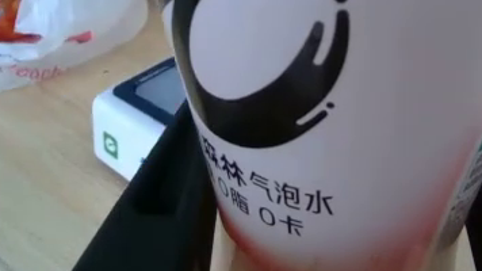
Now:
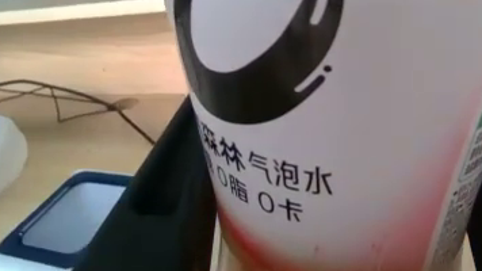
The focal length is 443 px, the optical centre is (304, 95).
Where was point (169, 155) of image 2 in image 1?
on the gripper
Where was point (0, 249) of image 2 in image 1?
[114, 93]
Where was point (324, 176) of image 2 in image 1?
moved
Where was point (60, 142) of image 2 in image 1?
hidden
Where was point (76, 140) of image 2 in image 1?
hidden
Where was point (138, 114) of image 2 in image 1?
hidden
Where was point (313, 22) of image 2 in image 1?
moved
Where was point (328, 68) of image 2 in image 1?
moved
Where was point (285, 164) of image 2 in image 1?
moved
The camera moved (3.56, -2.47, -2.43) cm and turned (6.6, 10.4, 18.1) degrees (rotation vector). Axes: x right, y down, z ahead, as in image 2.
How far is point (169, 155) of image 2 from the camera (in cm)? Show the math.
Match in image 1: it moves with the camera, so can't triangulate
Depth ≈ 9.2 cm
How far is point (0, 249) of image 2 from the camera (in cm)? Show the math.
Match in image 1: (114, 93)
Lens distortion: too large to triangulate
Depth ≈ 31.1 cm
